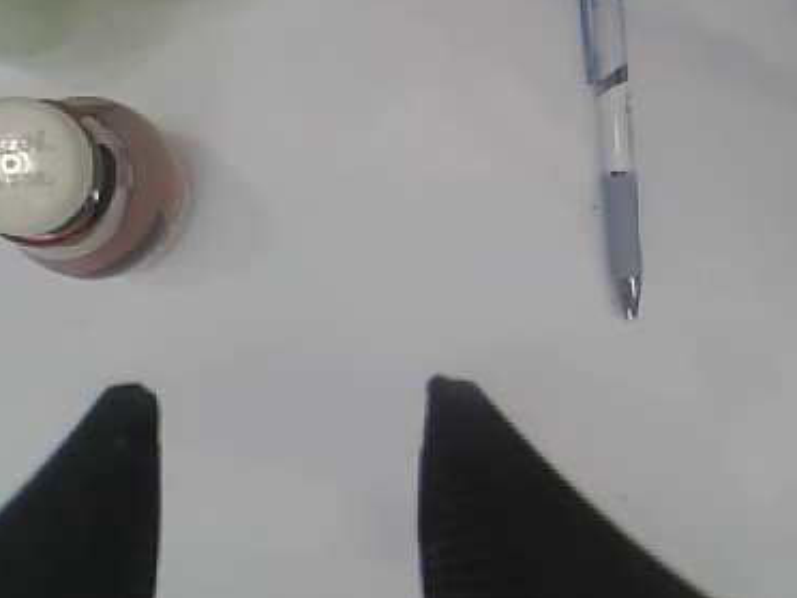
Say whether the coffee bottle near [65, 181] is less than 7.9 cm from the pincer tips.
Nope
